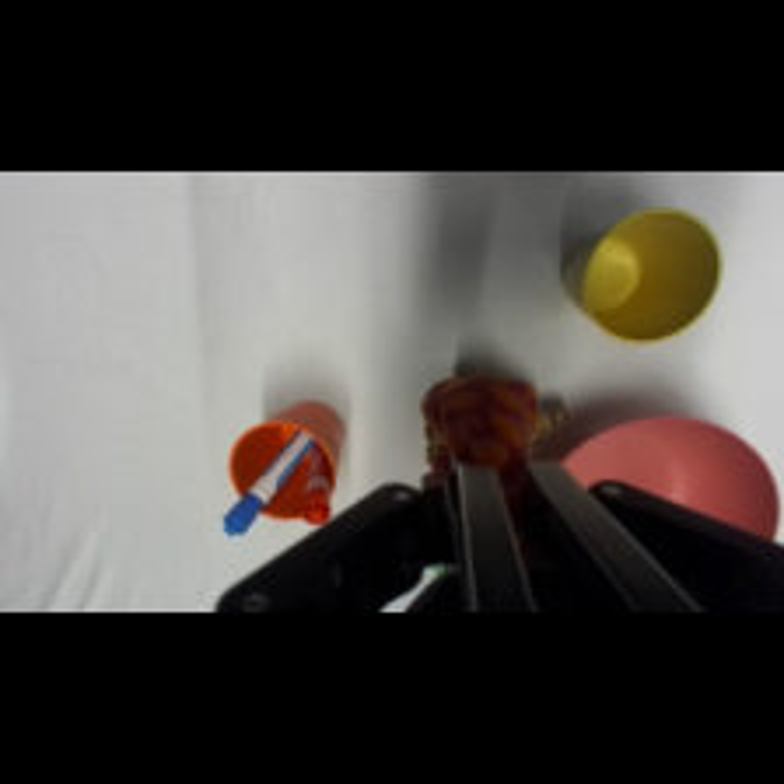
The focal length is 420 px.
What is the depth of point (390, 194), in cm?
32.3
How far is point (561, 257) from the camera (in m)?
0.327
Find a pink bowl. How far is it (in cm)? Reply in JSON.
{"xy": [701, 467], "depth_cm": 34.2}
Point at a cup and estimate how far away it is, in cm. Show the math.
Pixel: (652, 274)
Opposite edges: (590, 314), (716, 238)
Size in pixels = sqrt((716 - 590)^2 + (314 - 238)^2) = 147 px
Real size: about 9.7 cm
Depth = focal length * real size / size in pixels = 420 * 9.7 / 147 = 27.7 cm
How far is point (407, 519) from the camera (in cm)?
11.0
